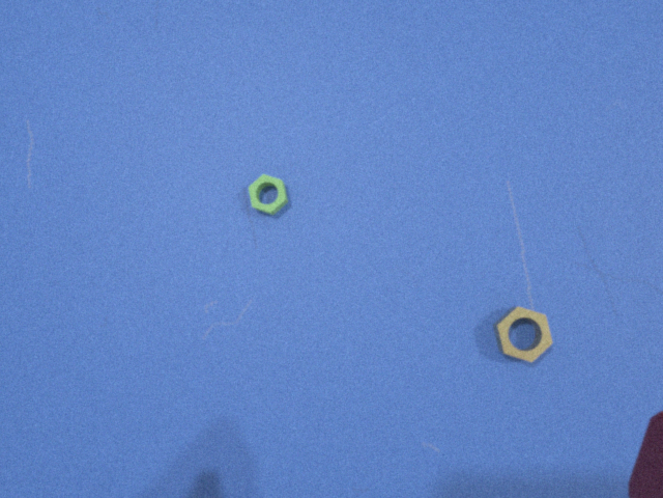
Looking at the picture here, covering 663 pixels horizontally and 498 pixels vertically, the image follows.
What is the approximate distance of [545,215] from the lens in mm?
170

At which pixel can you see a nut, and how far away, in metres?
(260, 186), 0.173 metres

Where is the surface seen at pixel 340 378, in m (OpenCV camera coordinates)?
(0.002, 0.036, 0.169)

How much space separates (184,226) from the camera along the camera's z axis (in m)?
0.18

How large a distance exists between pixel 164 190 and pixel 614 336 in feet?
0.43

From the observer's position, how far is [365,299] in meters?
0.17

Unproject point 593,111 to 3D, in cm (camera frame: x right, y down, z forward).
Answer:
(7.3, -3.8, 17.2)

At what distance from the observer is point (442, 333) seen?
16.9 cm

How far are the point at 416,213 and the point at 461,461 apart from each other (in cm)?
6.8

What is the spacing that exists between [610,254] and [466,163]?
4.6cm

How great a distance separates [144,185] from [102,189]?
0.042 ft

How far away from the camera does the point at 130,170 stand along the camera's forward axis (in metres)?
0.18

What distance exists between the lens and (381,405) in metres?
0.17

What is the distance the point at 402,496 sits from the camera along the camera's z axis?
0.542 feet

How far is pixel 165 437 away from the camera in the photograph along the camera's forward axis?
0.17 metres
